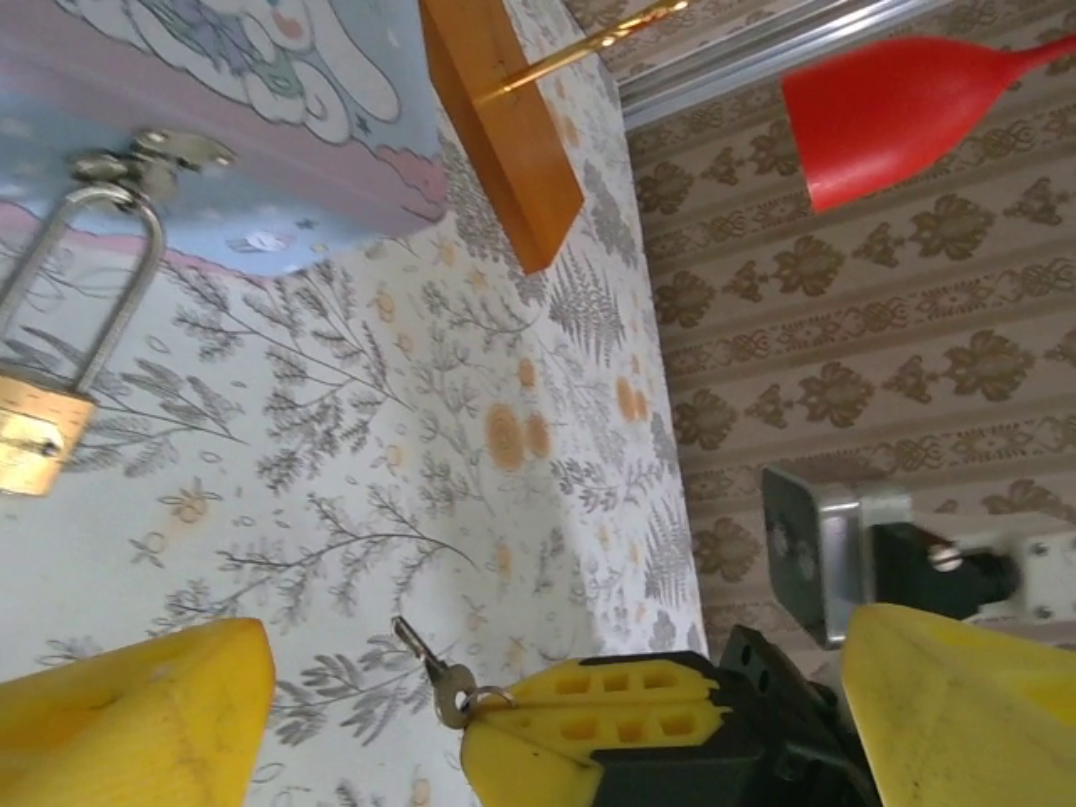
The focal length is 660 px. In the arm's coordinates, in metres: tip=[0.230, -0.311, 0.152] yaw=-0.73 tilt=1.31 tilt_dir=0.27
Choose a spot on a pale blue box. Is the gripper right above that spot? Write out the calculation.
Pale blue box: pixel (253, 118)
Where the gripper would land: (23, 688)
Offset right in the picture ≈ -0.032 m, after correcting for the viewing angle (in raw pixels, the point is right of the landing spot)
Offset up in the picture ≈ 0.111 m
Picture right, in the arm's axes = (cos(yaw), sin(yaw)) = (cos(-0.73), sin(-0.73)) = (0.745, -0.667)
Picture up, in the arm's axes = (-sin(yaw), cos(yaw)) = (0.667, 0.745)
Move = offset right · picture right + offset up · picture up = -0.032 · (0.745, -0.667) + 0.111 · (0.667, 0.745) = (0.050, 0.104) m
New position = tip + move = (0.230, -0.311) + (0.050, 0.104) = (0.280, -0.207) m
Distance to move = √(0.050² + 0.104²) = 0.115 m
Lined up (within 0.02 m)? 0.115 ≥ 0.02, so no
